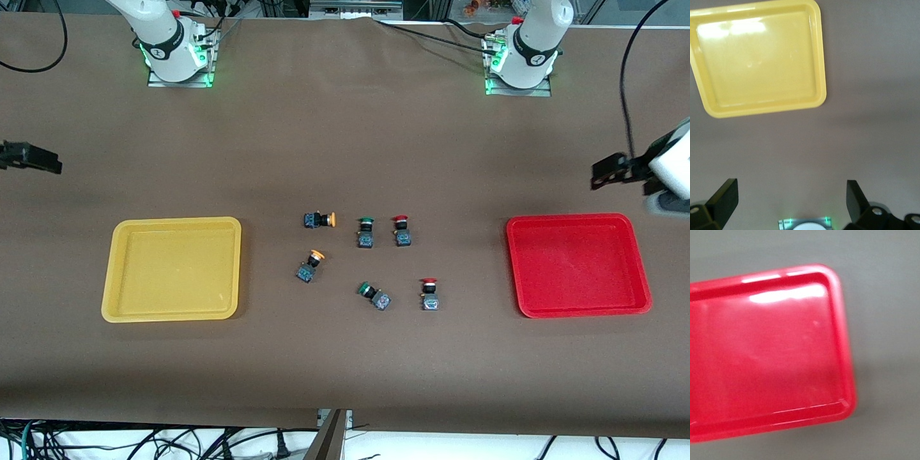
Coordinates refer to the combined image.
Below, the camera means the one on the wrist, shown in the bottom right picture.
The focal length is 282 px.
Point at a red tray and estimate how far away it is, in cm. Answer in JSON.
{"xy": [741, 353], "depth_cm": 49.3}
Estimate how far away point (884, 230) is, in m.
0.46
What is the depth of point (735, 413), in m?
0.52
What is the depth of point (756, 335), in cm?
48.7
